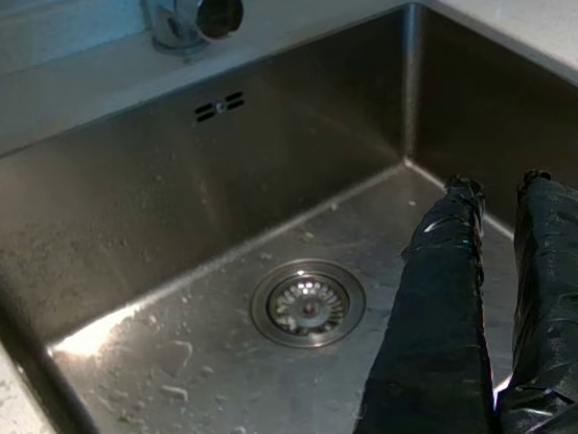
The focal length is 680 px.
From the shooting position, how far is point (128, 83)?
618mm

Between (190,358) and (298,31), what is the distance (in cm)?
32.2

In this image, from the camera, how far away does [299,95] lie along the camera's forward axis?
0.70 metres

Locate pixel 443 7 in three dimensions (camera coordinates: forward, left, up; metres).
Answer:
(0.707, -0.159, 0.214)

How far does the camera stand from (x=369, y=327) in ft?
2.17

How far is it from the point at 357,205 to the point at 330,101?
12.9cm

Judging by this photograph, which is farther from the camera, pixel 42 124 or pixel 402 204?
pixel 402 204

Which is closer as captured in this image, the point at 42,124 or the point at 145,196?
the point at 42,124

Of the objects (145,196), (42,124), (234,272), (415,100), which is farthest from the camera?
(415,100)

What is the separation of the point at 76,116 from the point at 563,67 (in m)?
0.42

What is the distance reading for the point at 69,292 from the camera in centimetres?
64.3

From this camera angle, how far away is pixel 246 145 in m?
0.69

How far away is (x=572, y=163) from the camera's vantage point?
63.3 centimetres

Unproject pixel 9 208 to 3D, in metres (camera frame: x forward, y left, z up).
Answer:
(0.578, 0.211, 0.005)

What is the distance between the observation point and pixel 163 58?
644 mm

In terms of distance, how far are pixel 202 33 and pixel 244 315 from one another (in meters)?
0.26

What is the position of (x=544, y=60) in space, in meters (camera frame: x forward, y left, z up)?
(0.621, -0.236, 0.146)

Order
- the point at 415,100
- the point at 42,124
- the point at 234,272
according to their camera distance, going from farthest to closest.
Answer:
the point at 415,100
the point at 234,272
the point at 42,124

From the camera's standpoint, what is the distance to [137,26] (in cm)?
66.9

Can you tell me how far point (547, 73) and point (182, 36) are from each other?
0.33 m

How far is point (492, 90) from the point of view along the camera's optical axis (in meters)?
0.69

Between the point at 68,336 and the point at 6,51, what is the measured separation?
24.7cm

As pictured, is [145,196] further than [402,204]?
No
